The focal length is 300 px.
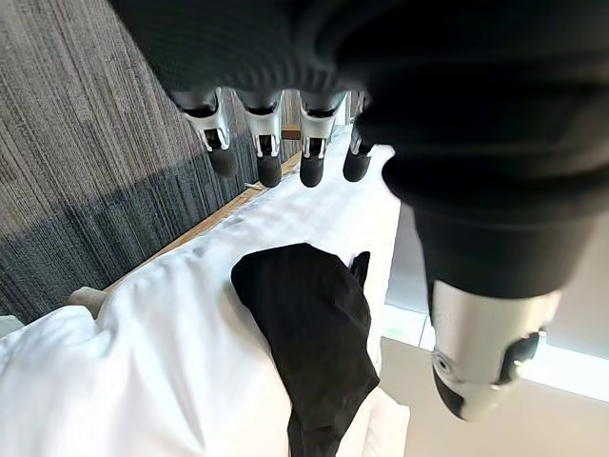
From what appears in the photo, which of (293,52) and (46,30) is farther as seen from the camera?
(46,30)

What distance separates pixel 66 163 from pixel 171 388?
0.567 metres

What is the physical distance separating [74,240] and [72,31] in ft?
1.351

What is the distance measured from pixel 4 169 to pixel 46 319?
1.275 feet

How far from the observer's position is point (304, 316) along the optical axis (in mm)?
395

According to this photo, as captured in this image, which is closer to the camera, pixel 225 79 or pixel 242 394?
pixel 225 79

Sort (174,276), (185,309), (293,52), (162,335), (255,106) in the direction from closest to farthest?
(293,52)
(255,106)
(162,335)
(185,309)
(174,276)

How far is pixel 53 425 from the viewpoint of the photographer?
9.19 inches

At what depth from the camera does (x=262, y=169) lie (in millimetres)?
183

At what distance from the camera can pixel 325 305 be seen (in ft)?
1.385

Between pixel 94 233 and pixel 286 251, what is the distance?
522mm

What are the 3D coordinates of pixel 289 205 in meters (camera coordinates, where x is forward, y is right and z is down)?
(0.606, -0.044, -0.082)

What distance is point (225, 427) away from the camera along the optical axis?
0.953 ft

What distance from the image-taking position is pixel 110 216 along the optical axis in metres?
0.711

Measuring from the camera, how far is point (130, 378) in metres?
0.283

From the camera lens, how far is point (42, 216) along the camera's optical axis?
0.587 metres

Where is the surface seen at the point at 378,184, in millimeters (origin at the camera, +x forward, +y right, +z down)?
(803, 181, -165)

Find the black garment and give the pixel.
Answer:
(314, 333)
